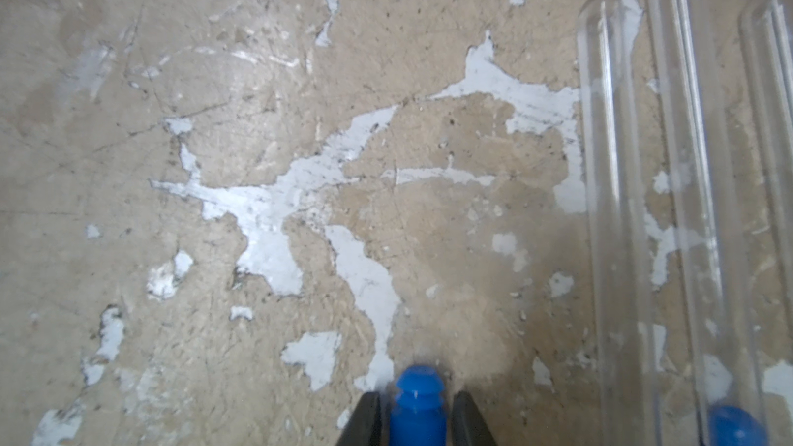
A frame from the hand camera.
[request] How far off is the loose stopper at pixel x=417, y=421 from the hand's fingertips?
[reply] 0.3in
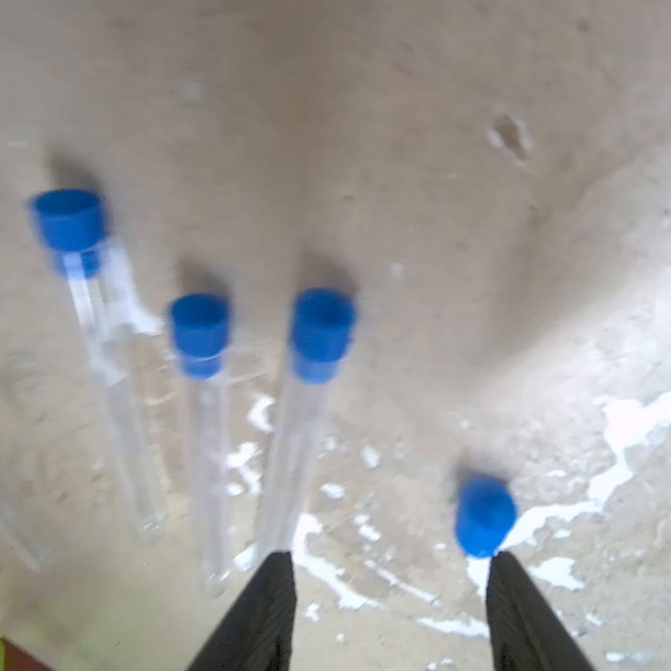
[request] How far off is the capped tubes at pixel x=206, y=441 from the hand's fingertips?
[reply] 4.2in
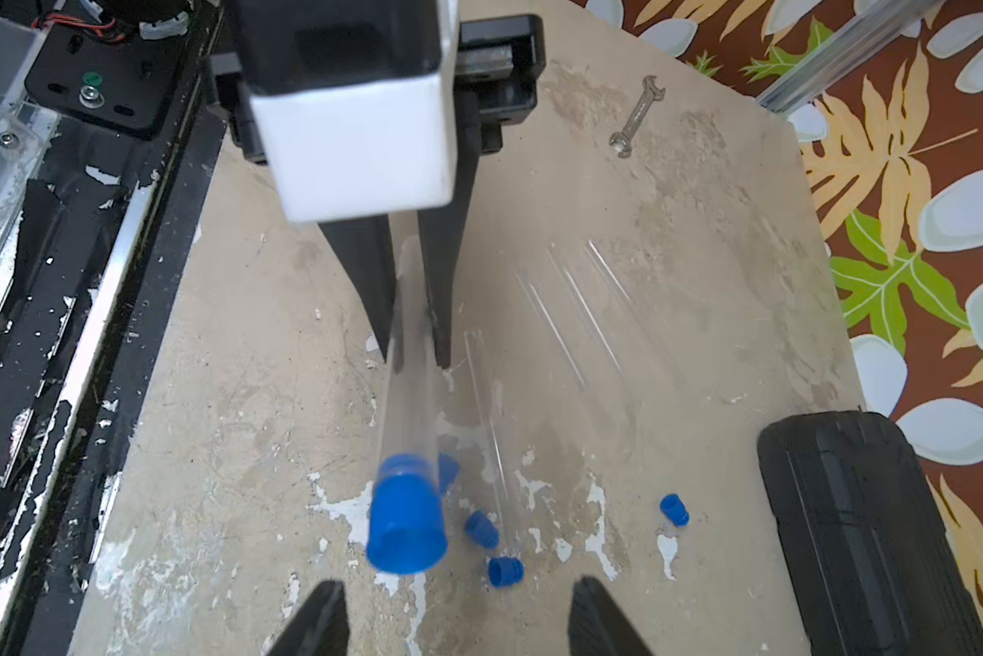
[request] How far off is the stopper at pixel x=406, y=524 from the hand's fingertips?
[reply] 0.7in
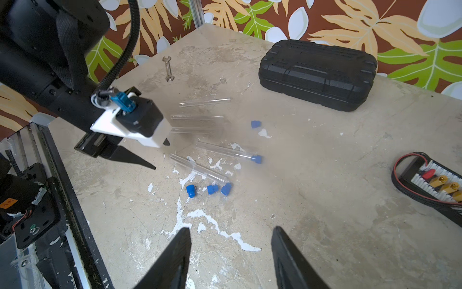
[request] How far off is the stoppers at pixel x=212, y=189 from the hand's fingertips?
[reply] 8.8in
